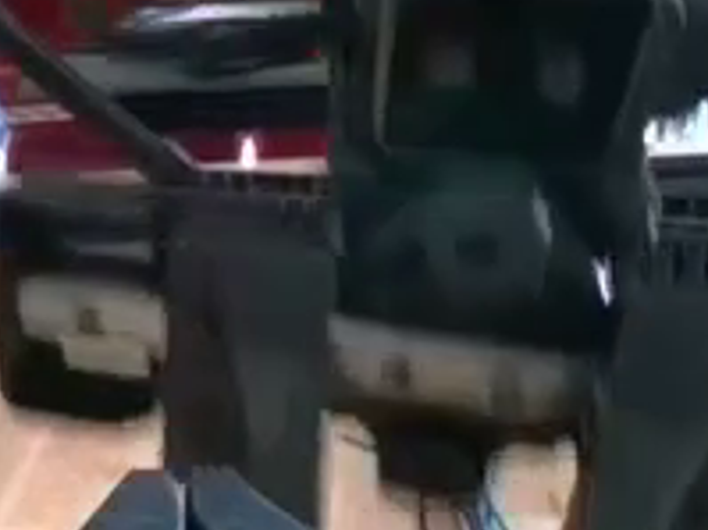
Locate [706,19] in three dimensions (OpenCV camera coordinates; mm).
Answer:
(58, -42, 221)

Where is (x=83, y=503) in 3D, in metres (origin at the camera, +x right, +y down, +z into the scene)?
(-0.107, 0.095, 0.448)

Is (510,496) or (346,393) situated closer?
(346,393)

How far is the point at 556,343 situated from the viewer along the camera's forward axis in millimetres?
225

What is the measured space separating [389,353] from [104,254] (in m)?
0.058

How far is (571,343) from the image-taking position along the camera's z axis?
224mm

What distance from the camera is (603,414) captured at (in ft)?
0.642

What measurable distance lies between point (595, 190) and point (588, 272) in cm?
1.5

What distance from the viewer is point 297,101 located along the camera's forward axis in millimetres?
1151

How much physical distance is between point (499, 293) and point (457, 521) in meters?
0.231

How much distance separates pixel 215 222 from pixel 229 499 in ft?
0.388

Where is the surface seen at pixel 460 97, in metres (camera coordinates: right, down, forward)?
(0.018, -0.030, 0.219)

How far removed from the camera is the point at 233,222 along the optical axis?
210 millimetres

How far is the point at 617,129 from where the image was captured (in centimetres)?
22.0

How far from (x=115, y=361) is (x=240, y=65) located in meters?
0.975

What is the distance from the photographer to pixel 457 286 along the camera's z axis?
0.732 ft

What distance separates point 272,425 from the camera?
0.188 metres

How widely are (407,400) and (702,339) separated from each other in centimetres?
5.5

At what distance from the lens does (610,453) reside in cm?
19.0
